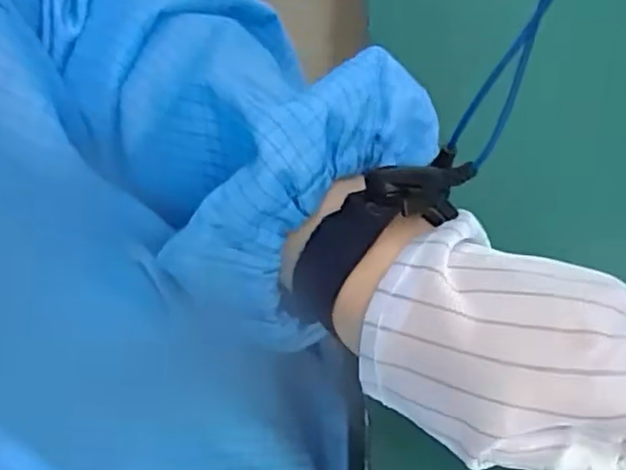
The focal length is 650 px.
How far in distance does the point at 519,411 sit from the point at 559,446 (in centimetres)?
2.1

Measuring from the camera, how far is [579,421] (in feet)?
0.530

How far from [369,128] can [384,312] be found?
0.066m

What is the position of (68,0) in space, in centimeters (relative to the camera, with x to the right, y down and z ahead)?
(-8.9, -8.7, 29.1)

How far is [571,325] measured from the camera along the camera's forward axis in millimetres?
167

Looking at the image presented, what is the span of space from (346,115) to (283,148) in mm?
25

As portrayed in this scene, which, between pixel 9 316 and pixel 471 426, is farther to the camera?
pixel 9 316

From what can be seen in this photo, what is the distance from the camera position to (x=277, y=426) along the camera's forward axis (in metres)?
0.251

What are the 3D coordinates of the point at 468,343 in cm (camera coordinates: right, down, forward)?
(4.3, 3.0, 17.4)

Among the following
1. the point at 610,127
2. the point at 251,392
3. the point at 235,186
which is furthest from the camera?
the point at 610,127

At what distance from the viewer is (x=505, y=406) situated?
0.541 feet

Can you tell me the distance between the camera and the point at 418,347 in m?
0.184

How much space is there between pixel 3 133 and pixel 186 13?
99 mm

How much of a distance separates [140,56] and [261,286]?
0.104 m

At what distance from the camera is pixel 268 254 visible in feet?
0.707

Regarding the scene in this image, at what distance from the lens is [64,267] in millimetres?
209

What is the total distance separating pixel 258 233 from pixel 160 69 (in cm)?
9.5

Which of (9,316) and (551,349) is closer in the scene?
(551,349)

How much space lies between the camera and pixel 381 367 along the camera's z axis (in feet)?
0.638

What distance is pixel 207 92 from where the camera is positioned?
224mm

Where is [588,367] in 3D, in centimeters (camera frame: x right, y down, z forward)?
(7.2, 3.4, 15.8)

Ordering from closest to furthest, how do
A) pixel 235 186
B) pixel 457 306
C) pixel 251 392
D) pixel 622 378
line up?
pixel 622 378 → pixel 457 306 → pixel 235 186 → pixel 251 392

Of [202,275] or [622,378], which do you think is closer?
[622,378]
